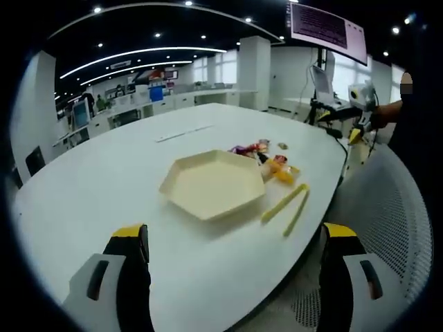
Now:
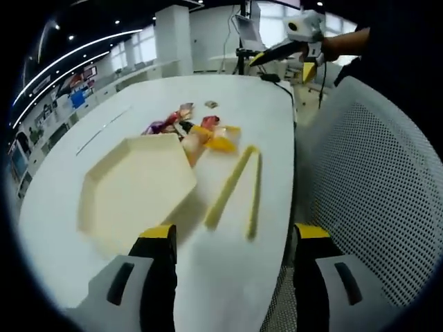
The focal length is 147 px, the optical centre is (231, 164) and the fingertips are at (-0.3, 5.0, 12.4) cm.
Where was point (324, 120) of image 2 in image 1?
[359, 179]
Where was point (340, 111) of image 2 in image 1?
[372, 173]
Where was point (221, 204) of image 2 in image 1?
[274, 212]
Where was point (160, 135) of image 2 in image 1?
[243, 157]
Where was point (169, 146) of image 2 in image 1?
[248, 167]
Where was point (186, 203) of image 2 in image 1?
[251, 204]
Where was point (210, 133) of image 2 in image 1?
[278, 167]
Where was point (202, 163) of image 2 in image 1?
[269, 184]
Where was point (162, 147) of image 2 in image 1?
[243, 166]
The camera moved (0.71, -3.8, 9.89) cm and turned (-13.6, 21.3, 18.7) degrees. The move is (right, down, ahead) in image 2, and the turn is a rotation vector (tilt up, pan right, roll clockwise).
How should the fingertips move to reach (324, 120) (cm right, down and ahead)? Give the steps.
In image 1: (359, 179)
Lens distortion: too large to triangulate
Estimated depth ~ 21.7 cm
Right of the camera ~ 17.0 cm
Down from the camera ~ -8.0 cm
Offset = (right, down, depth) - fingertips = (17.0, -8.0, 21.7) - (-0.3, 5.0, 12.4) = (17.3, -13.0, 9.3) cm
Is that point where the fingertips would close? no
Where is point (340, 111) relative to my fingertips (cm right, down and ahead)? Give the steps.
In image 1: (372, 173)
Lens distortion: too large to triangulate
Estimated depth ~ 17.5 cm
Right of the camera ~ 17.7 cm
Down from the camera ~ -8.7 cm
Offset = (right, down, depth) - fingertips = (17.7, -8.7, 17.5) - (-0.3, 5.0, 12.4) = (18.0, -13.7, 5.1) cm
Is that point where the fingertips would close? no
